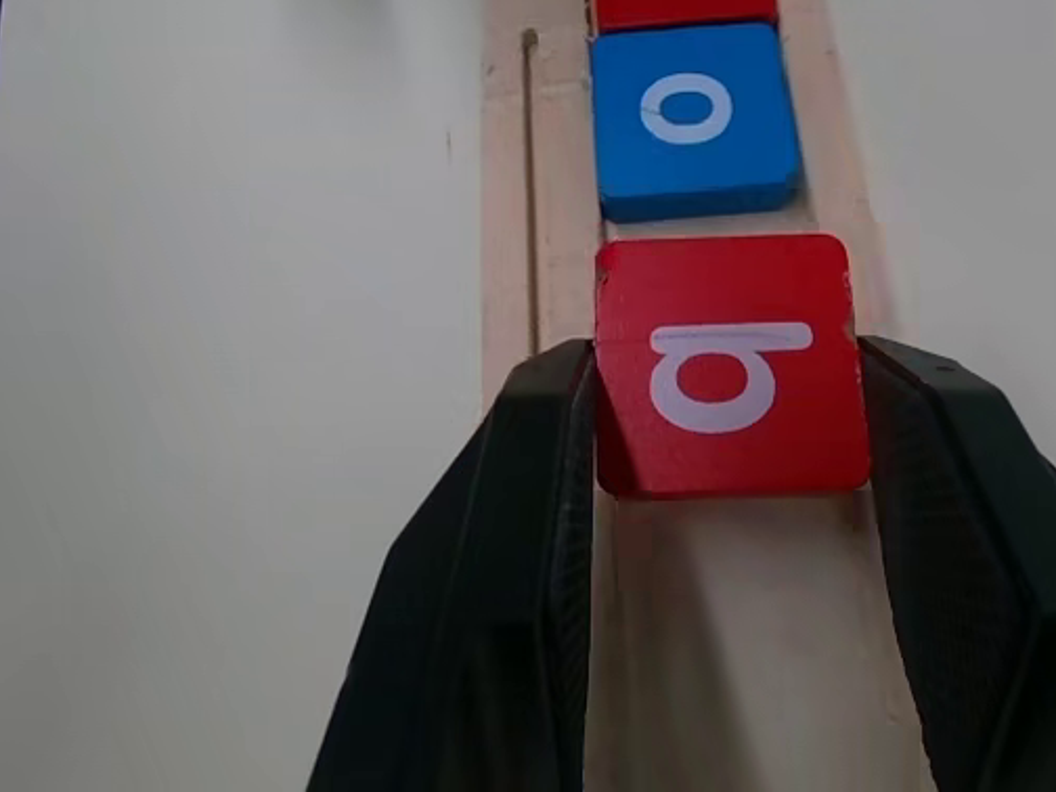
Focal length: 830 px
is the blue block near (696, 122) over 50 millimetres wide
No
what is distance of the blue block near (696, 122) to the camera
11.5 centimetres
